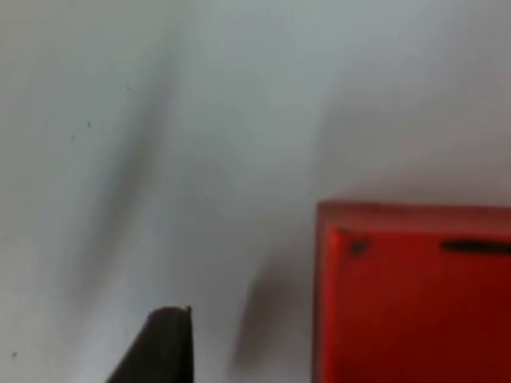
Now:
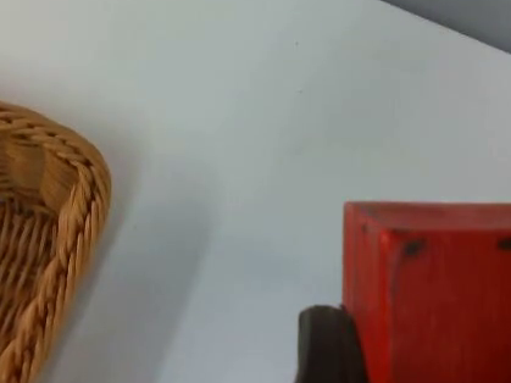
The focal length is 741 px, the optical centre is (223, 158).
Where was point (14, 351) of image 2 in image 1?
out of view
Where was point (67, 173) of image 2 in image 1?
out of view
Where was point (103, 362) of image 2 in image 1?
out of view
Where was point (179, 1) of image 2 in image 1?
out of view
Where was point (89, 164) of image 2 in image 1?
out of view
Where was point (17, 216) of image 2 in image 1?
out of view
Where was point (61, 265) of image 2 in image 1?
out of view
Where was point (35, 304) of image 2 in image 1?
out of view
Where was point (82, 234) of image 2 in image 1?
out of view
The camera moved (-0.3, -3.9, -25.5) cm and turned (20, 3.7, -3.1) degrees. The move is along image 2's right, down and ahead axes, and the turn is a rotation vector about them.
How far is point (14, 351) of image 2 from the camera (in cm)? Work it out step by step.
Match in image 1: out of view, so can't triangulate
Depth by eye ≈ 32.4 cm
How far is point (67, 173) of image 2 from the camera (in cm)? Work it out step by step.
Match in image 1: out of view, so can't triangulate
Depth by eye ≈ 36.0 cm
